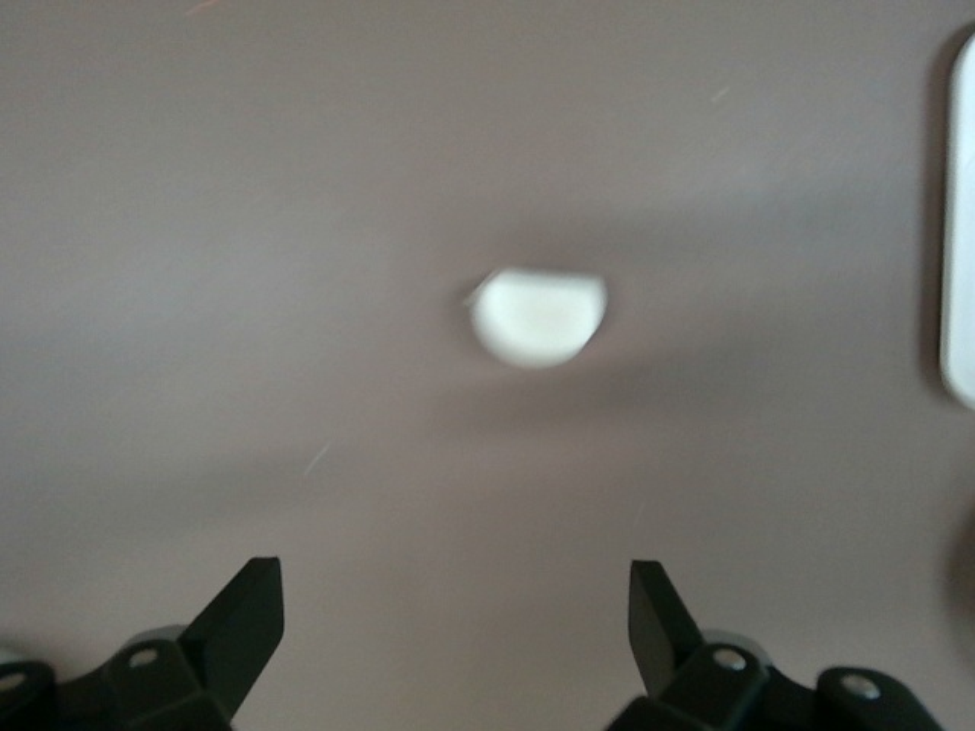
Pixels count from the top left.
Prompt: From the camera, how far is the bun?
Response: 31.2 centimetres.

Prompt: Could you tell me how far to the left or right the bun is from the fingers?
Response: Right: 3.3 centimetres.

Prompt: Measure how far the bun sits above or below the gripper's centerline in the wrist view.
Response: Up: 7.9 centimetres.

